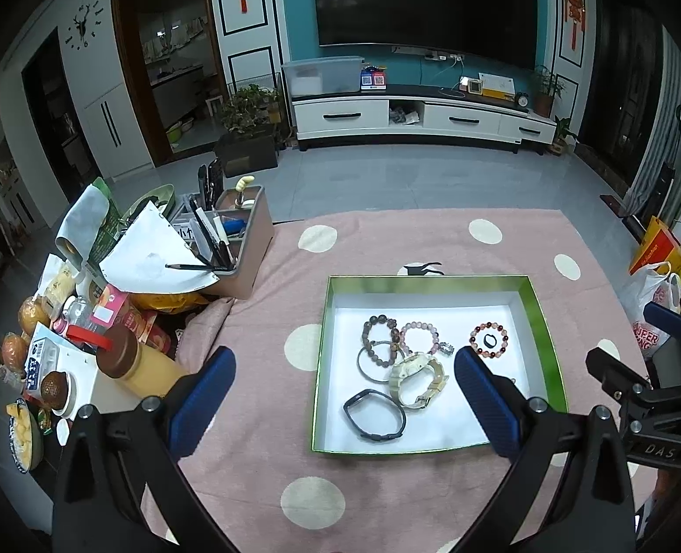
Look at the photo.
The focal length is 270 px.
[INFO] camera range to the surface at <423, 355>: 283 mm.
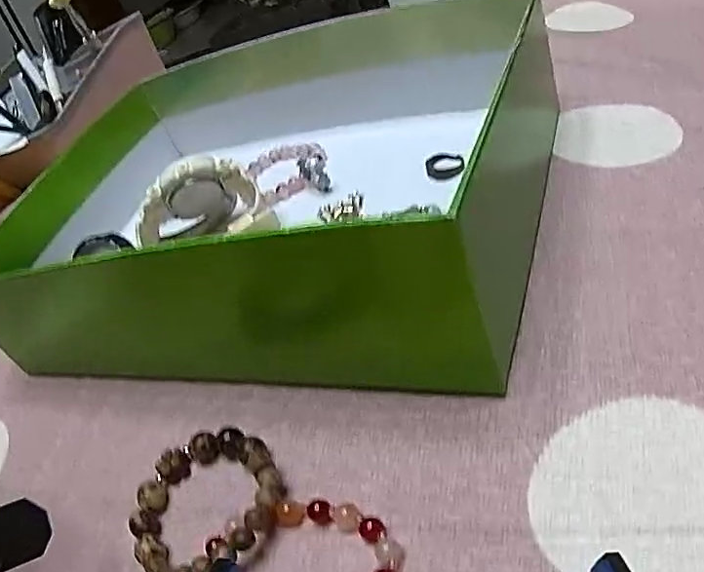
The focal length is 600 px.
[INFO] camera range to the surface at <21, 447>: 267 mm.
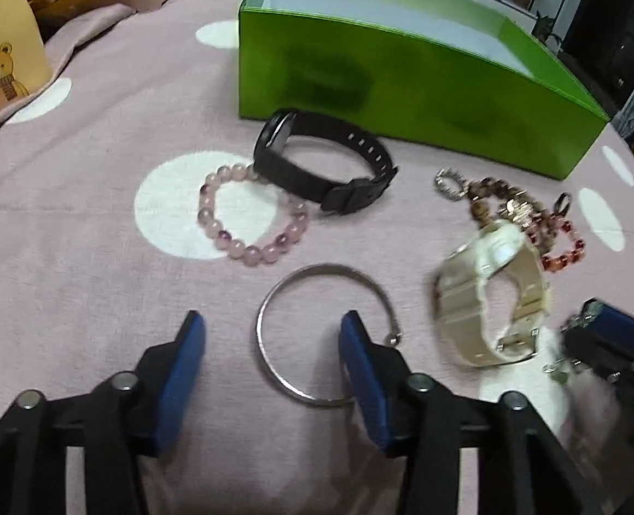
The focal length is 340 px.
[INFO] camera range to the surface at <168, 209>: 150 mm.
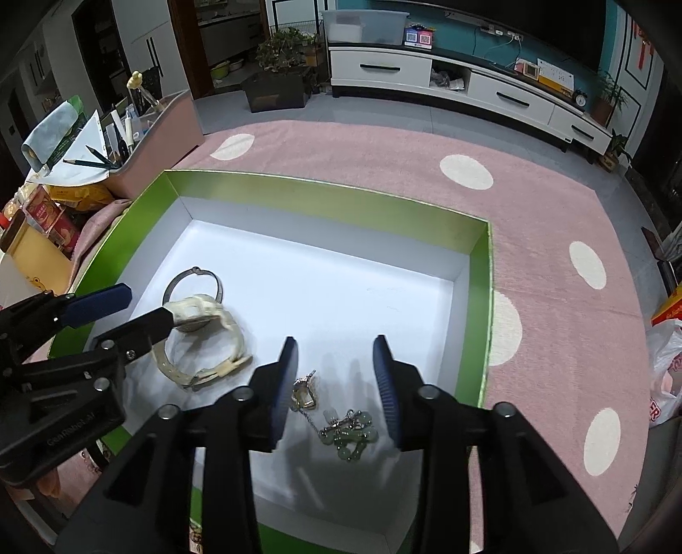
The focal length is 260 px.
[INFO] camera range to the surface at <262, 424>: 66 mm.
